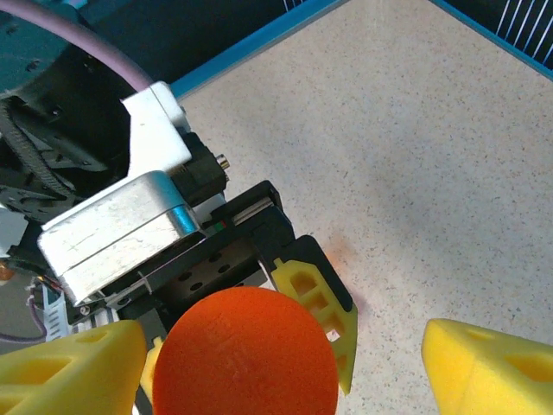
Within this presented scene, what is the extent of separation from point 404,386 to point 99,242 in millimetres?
380

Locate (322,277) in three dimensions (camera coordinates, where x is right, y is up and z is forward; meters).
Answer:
(0.020, -0.030, 0.152)

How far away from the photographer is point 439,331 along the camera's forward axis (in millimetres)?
84

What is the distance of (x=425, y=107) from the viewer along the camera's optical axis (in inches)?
20.28

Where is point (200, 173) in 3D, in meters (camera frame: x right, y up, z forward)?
(-0.026, 0.012, 0.113)

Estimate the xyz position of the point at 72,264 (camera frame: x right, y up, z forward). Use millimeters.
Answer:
(-59, -16, 97)

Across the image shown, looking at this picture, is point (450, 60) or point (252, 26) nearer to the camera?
point (450, 60)

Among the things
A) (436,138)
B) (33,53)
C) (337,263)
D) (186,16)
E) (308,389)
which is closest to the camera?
(308,389)

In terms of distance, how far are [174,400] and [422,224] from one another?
41.7 cm

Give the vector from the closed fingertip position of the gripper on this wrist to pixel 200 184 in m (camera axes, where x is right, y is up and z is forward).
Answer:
(-0.027, 0.043, 0.019)

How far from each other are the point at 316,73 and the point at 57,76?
1.759 ft

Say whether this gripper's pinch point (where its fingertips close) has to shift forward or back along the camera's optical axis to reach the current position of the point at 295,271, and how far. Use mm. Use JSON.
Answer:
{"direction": "forward", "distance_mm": 59}

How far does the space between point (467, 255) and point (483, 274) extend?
0.028m

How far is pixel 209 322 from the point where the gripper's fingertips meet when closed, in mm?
21

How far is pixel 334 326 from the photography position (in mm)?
149

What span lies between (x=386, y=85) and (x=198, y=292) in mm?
507

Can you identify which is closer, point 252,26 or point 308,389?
point 308,389

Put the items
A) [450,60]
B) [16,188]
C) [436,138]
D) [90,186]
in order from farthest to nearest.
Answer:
[450,60]
[436,138]
[16,188]
[90,186]

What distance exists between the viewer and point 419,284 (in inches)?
16.19

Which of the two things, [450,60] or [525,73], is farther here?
[450,60]

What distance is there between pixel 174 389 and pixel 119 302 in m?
0.090

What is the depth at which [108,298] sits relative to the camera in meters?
0.161

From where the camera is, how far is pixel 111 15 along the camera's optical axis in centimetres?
58.4

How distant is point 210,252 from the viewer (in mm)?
159

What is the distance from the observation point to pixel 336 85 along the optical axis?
584 mm

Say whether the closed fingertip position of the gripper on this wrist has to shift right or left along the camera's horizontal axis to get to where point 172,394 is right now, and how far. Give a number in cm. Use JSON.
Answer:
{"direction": "left", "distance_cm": 2.8}

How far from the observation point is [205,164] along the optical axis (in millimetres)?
113
